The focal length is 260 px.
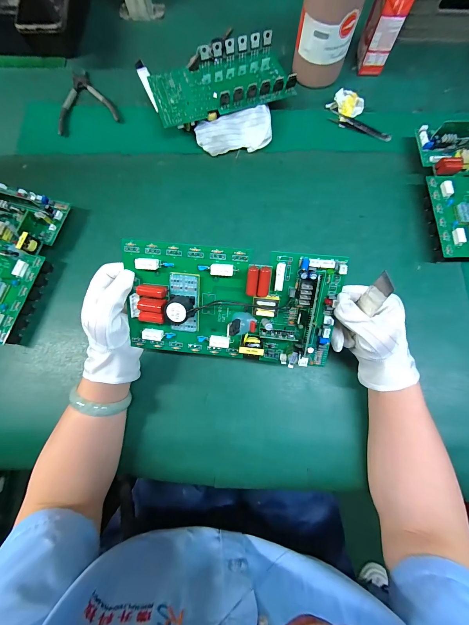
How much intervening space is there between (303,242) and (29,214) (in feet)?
1.361

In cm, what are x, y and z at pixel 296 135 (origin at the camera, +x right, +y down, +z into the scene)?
(10.8, -31.1, 45.7)

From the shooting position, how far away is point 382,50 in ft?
1.447

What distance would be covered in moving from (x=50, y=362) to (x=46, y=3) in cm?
62.3

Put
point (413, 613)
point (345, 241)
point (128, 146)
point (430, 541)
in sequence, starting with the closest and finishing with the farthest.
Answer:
point (413, 613) < point (430, 541) < point (345, 241) < point (128, 146)

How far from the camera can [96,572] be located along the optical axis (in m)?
0.234

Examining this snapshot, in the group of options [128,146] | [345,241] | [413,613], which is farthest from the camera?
[128,146]

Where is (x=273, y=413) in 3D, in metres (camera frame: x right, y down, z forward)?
(0.054, 0.142, 0.366)

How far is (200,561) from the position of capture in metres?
0.277

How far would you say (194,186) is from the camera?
0.444 meters

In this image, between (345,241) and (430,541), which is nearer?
(430,541)

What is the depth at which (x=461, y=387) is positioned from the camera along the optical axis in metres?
0.363

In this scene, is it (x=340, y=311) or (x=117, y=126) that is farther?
(x=117, y=126)

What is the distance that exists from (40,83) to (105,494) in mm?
702

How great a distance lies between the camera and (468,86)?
0.465 m

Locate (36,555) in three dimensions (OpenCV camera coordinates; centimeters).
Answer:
(-17.8, 22.0, 23.5)

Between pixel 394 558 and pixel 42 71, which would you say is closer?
pixel 394 558

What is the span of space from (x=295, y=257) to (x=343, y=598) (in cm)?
32.2

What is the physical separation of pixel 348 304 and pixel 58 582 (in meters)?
0.354

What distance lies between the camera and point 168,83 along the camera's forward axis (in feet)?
1.463

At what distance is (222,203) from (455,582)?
520 millimetres

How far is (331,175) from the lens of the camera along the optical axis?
1.432 ft

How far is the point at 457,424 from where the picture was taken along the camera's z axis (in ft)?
1.173
